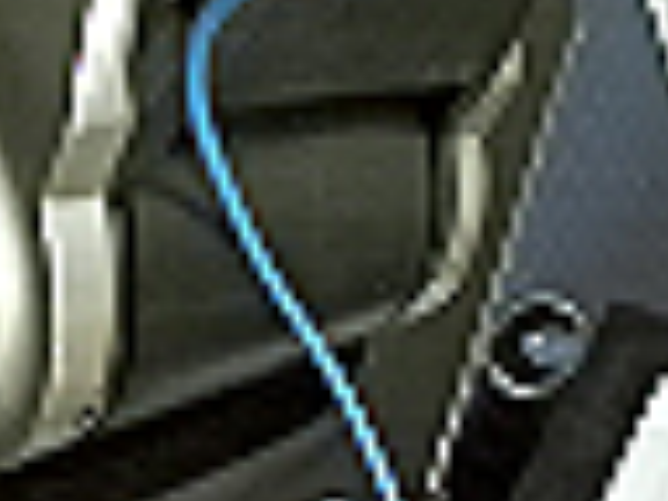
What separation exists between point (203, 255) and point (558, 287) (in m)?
1.17

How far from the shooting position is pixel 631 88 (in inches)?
55.07

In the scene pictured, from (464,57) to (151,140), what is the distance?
0.337ft

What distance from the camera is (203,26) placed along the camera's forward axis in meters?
0.19

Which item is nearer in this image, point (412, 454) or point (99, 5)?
point (99, 5)

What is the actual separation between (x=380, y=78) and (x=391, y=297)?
91mm

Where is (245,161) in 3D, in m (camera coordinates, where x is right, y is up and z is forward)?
(-0.024, 0.024, 0.251)

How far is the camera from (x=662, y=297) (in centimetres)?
161.5

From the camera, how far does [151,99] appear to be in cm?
20.3

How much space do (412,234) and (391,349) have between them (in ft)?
0.54

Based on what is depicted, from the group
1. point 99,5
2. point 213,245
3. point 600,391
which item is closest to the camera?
point 99,5

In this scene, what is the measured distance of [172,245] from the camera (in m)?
0.24

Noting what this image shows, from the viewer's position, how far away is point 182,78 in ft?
0.67

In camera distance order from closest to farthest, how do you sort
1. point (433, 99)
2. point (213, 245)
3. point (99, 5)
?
point (99, 5)
point (213, 245)
point (433, 99)

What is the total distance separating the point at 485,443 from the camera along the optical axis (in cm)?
125.3

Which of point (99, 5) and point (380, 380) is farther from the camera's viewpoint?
point (380, 380)

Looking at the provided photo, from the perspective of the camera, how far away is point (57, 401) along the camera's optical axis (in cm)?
22.8

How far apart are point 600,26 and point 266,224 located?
1.12m

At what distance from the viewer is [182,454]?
14.23 inches

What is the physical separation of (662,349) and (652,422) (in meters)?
0.09

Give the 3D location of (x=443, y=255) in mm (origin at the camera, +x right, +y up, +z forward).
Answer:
(38, -2, 327)

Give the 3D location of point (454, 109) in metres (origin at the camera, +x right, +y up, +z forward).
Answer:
(0.038, 0.045, 0.298)

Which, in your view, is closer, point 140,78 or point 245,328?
point 140,78
